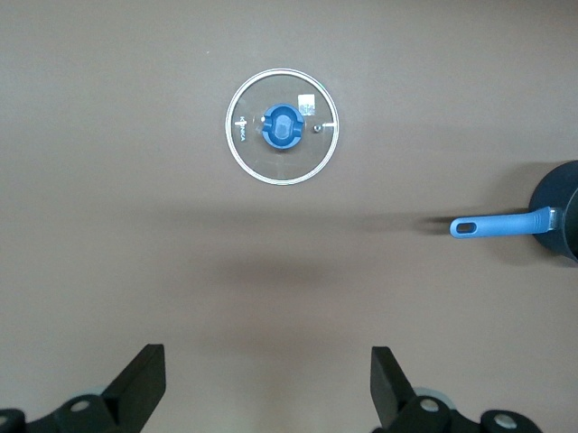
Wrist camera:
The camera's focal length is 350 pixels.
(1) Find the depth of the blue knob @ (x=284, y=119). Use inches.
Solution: 19 inches, roughly.
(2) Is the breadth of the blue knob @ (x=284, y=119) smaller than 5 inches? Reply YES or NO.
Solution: YES.
